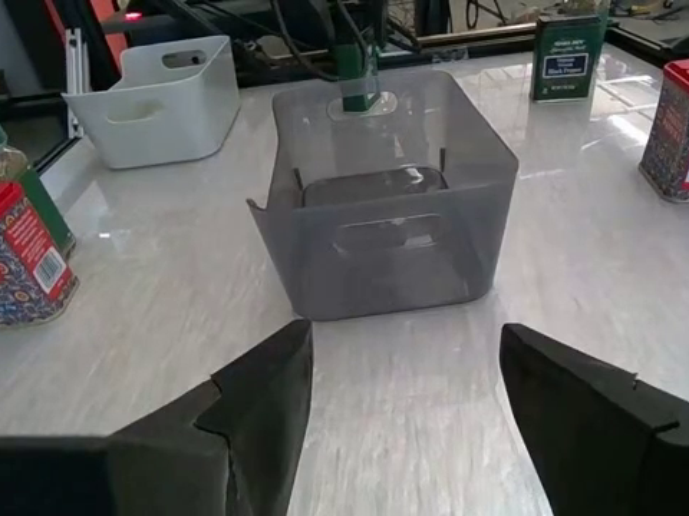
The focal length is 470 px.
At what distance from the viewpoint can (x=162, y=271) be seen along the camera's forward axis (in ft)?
1.18

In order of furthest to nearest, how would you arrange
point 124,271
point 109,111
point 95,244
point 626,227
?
point 109,111, point 95,244, point 124,271, point 626,227

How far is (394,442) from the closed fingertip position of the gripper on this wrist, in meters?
0.13

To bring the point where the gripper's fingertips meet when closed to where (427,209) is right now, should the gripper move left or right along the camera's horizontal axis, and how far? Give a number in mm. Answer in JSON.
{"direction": "right", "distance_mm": 27}

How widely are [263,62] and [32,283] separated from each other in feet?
1.80

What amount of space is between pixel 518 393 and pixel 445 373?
0.514 ft

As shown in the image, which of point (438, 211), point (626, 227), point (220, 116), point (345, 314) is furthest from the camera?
point (220, 116)

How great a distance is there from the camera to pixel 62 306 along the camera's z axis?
0.33 meters

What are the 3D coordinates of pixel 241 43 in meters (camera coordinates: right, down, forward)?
(-0.160, -0.335, 0.735)

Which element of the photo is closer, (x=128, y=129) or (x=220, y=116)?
(x=128, y=129)

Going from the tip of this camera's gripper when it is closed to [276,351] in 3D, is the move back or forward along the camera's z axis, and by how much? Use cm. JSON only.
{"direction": "back", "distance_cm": 2.1}

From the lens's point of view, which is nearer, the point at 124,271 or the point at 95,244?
the point at 124,271

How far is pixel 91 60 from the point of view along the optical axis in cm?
68.4

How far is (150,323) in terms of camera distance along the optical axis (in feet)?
1.02

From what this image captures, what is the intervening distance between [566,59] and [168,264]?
0.47 metres

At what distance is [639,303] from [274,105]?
0.29m

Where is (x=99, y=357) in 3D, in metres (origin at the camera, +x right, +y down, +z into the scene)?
(-0.151, 0.062, 0.292)

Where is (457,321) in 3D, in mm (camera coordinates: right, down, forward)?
(67, 38, 275)

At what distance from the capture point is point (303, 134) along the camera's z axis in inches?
15.45

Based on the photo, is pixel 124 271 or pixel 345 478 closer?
pixel 345 478

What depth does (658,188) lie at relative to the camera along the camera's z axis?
0.36 m

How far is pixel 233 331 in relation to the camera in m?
0.30

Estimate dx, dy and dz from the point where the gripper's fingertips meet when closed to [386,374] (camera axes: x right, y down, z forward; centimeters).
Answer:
(0.8, 4.4, 14.2)

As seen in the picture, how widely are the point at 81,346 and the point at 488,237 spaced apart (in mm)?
261

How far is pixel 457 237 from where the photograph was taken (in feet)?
0.81

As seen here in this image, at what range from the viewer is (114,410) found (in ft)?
0.85

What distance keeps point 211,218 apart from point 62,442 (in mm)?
394
